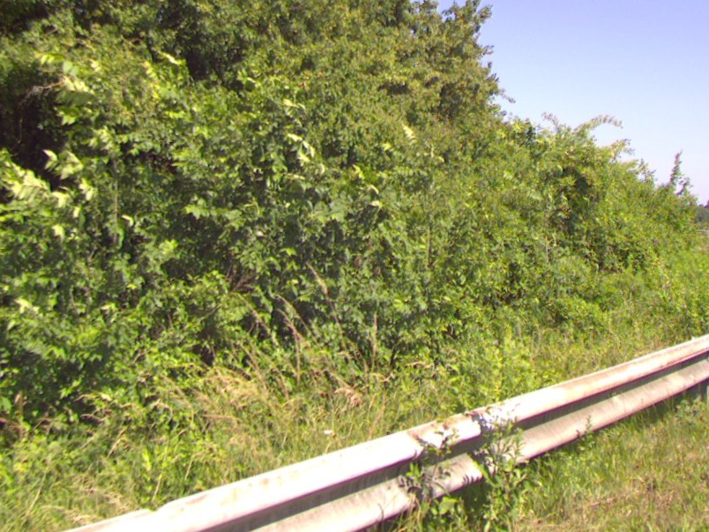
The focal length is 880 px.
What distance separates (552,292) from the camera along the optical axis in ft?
38.5

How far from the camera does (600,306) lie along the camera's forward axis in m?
11.9

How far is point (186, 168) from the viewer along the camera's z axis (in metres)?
6.90

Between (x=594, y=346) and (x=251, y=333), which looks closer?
(x=251, y=333)

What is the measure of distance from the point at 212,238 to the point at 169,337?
4.09 ft

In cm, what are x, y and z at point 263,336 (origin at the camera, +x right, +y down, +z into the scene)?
(-76, 55, 721)

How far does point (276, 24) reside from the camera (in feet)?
40.2

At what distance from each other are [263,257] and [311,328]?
79 centimetres

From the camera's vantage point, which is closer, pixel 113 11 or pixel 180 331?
pixel 180 331

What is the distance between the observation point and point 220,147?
7.05 metres

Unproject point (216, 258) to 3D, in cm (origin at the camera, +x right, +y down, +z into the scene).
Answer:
(-115, -5, 721)

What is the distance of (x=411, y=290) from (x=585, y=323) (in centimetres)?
391

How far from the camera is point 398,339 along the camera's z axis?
27.0 ft

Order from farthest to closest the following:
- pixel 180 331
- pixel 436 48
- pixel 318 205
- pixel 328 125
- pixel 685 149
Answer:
pixel 685 149 > pixel 436 48 > pixel 328 125 > pixel 318 205 > pixel 180 331

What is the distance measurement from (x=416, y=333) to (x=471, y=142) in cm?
1147

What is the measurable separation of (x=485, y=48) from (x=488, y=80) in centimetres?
303

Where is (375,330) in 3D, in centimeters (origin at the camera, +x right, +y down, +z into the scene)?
(16, 51, 735)

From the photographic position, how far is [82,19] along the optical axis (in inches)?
355

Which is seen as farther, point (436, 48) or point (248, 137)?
point (436, 48)

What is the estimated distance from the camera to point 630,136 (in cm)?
2579

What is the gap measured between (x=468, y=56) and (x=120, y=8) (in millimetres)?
13716

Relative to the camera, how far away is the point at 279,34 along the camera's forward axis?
1184cm

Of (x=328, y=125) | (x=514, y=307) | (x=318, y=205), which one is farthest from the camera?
(x=514, y=307)
